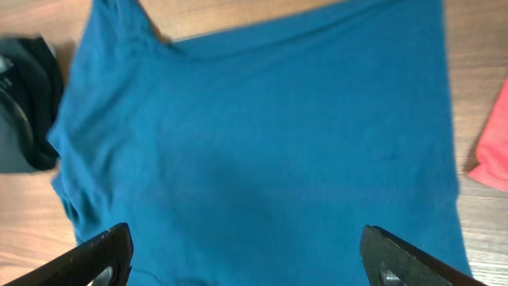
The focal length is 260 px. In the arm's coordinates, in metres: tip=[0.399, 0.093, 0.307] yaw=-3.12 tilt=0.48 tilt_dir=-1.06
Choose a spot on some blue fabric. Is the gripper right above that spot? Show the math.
Blue fabric: at (251, 139)
Where the gripper would land: (301, 162)
Error right in the image ≈ -0.082 m
Error up in the image ≈ 0.036 m
Image right, in the arm's axes = (cos(yaw), sin(yaw)) = (cos(-3.12), sin(-3.12)) = (-1.000, -0.022)
Image up, in the arm's axes = (-sin(yaw), cos(yaw)) = (0.022, -1.000)
Move = error right × image right + error up × image up = -0.082 × (-1.000, -0.022) + 0.036 × (0.022, -1.000) = (0.083, -0.034) m
New position = tip + move = (0.399, 0.093) + (0.083, -0.034) = (0.482, 0.059) m
Length of the move = √(0.083² + (-0.034)²) = 0.090 m
Lined up (within 0.02 m)? 0.090 ≥ 0.02, so no
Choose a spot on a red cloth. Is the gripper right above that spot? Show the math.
Red cloth: at (489, 173)
Where the gripper would land: (301, 162)
Error right in the image ≈ 0.243 m
Error up in the image ≈ -0.007 m
Image right, in the arm's axes = (cos(yaw), sin(yaw)) = (cos(-3.12), sin(-3.12)) = (-1.000, -0.022)
Image up, in the arm's axes = (-sin(yaw), cos(yaw)) = (0.022, -1.000)
Move = error right × image right + error up × image up = 0.243 × (-1.000, -0.022) + (-0.007) × (0.022, -1.000) = (-0.243, 0.002) m
New position = tip + move = (0.399, 0.093) + (-0.243, 0.002) = (0.156, 0.095) m
Length of the move = √((-0.243)² + 0.002²) = 0.243 m
Lined up (within 0.02 m)? 0.243 ≥ 0.02, so no
